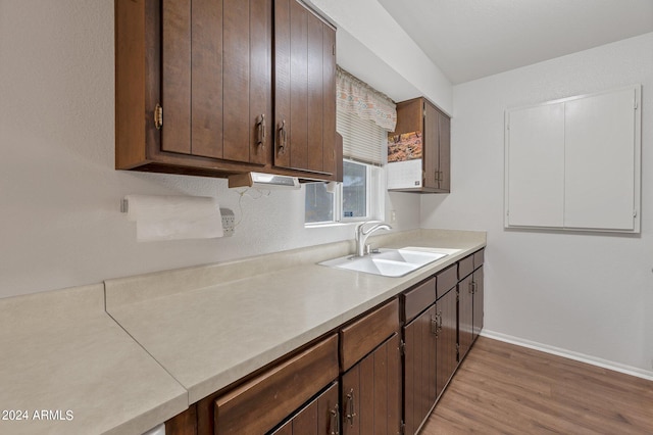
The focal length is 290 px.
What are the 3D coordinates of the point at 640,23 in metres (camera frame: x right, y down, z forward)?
(2.09, -1.29, 1.93)

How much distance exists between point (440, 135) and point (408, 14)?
3.76 ft

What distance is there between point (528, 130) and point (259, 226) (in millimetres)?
2432

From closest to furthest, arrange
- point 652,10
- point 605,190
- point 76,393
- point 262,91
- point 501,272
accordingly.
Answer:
point 76,393 → point 262,91 → point 652,10 → point 605,190 → point 501,272

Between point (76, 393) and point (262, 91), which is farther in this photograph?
point (262, 91)

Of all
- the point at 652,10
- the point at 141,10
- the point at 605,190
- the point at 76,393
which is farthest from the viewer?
the point at 605,190

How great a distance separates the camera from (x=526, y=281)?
254 centimetres

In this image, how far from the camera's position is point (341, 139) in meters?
1.56

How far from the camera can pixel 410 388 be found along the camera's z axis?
1.40 m

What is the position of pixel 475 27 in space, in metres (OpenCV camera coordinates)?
(1.01, -1.29, 1.96)

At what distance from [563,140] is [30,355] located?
126 inches

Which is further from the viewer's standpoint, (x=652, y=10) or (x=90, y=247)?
(x=652, y=10)

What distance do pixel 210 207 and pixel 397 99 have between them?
6.44 feet

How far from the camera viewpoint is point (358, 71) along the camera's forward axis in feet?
6.41

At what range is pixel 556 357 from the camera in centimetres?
236

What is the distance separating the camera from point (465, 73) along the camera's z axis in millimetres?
2631

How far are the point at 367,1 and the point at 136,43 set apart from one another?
1324 mm

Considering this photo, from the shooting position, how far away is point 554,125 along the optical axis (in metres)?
2.36

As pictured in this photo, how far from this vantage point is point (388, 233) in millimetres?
2537

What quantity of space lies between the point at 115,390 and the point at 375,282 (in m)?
0.97

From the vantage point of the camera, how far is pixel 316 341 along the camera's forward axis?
88 cm

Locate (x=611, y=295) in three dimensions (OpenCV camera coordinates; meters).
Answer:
(2.17, 0.59, 2.20)

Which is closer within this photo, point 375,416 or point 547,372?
point 375,416
